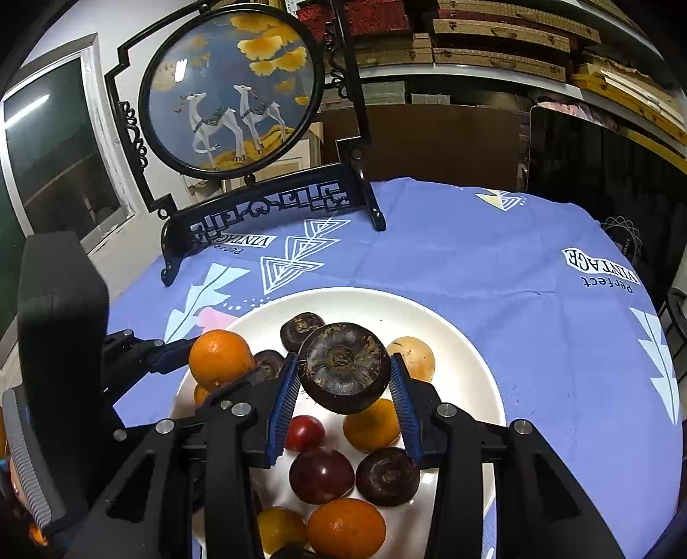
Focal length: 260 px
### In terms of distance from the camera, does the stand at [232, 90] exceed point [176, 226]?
No

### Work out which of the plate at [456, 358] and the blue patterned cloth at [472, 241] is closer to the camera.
The plate

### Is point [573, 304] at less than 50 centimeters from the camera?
Yes

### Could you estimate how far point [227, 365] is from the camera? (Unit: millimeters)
147 millimeters

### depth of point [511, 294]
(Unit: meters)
0.248 meters

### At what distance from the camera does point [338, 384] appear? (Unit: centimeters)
10.3 centimeters

